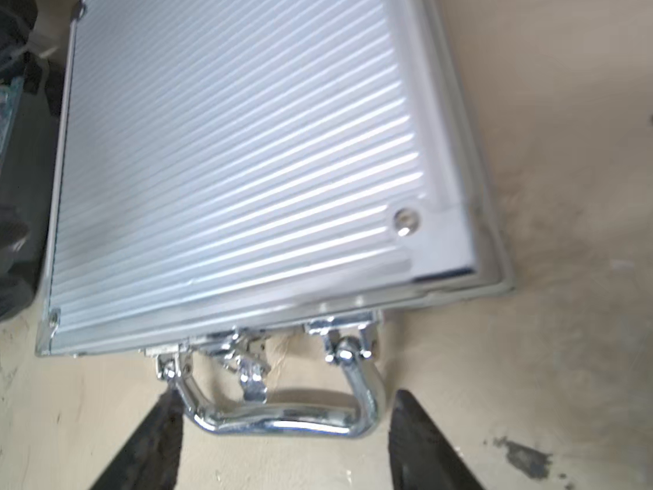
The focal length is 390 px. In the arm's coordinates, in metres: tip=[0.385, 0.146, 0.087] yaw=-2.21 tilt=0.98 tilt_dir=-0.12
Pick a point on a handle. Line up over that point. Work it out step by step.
Handle: pixel (290, 420)
Going straight down, the gripper lands at: (400, 393)
Error right in the image ≈ -0.048 m
Error up in the image ≈ -0.012 m
Image right, in the arm's axes = (cos(yaw), sin(yaw)) = (cos(-2.21), sin(-2.21)) = (-0.597, -0.803)
Image up, in the arm's axes = (-sin(yaw), cos(yaw)) = (0.803, -0.597)
Move = error right × image right + error up × image up = -0.048 × (-0.597, -0.803) + (-0.012) × (0.803, -0.597) = (0.019, 0.046) m
New position = tip + move = (0.385, 0.146) + (0.019, 0.046) = (0.404, 0.192) m
Length of the move = √(0.019² + 0.046²) = 0.050 m
Already lined up (within 0.02 m)? 0.050 ≥ 0.02, so no
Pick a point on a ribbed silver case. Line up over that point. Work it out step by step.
Ribbed silver case: pixel (267, 112)
Going straight down, the gripper lands at: (400, 393)
Error right in the image ≈ -0.015 m
Error up in the image ≈ 0.087 m
Image right, in the arm's axes = (cos(yaw), sin(yaw)) = (cos(-2.21), sin(-2.21)) = (-0.597, -0.803)
Image up, in the arm's axes = (-sin(yaw), cos(yaw)) = (0.803, -0.597)
Move = error right × image right + error up × image up = -0.015 × (-0.597, -0.803) + 0.087 × (0.803, -0.597) = (0.079, -0.040) m
New position = tip + move = (0.385, 0.146) + (0.079, -0.040) = (0.464, 0.106) m
Length of the move = √(0.079² + (-0.040)²) = 0.089 m
Already lined up (within 0.02 m)? 0.089 ≥ 0.02, so no
